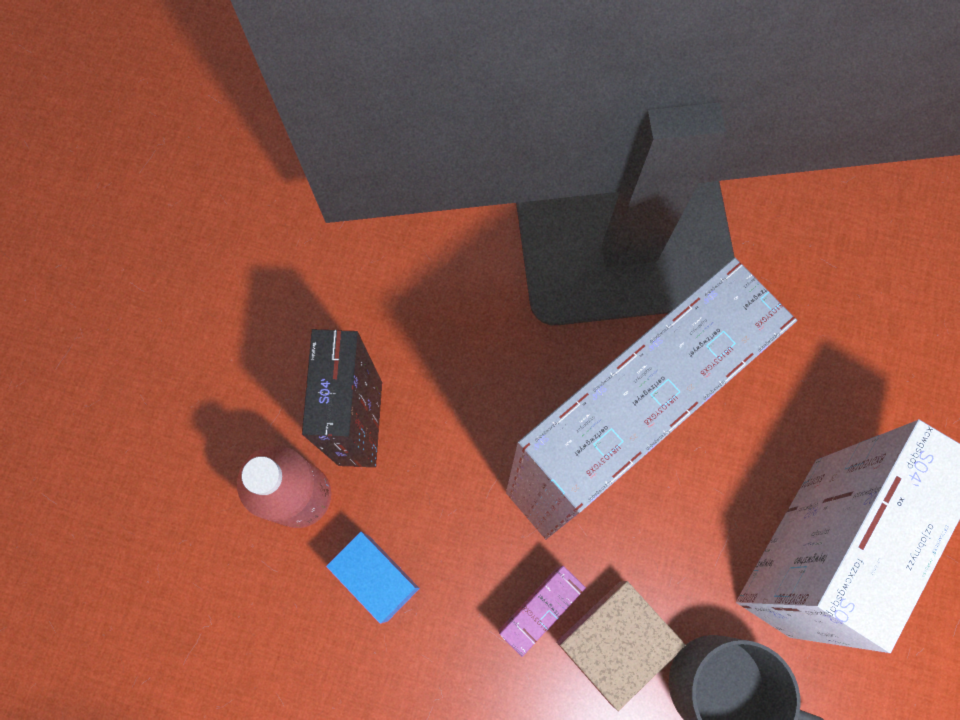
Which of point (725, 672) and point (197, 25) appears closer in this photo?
point (725, 672)

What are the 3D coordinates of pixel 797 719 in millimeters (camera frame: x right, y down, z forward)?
(262, 297, 727)

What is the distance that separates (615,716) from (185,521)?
0.452 m

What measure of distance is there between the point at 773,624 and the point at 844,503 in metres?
0.170

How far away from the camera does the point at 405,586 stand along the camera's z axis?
2.578 feet

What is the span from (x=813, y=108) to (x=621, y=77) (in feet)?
0.592

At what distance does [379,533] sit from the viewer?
2.825 ft

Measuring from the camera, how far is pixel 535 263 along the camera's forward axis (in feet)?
3.022

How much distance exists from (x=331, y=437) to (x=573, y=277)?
33.6 centimetres

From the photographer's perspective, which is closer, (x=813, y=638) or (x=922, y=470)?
(x=922, y=470)

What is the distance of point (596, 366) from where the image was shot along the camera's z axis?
0.903 meters

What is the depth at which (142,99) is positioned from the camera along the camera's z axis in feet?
3.225

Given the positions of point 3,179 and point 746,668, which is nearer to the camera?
point 746,668

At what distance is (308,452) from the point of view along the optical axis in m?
0.882

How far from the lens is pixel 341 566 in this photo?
0.790 metres

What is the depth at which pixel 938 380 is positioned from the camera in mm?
898

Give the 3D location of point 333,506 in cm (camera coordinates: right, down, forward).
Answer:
(-14.4, 14.4, 86.8)

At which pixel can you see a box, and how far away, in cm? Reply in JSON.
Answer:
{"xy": [620, 644], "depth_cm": 78.6}
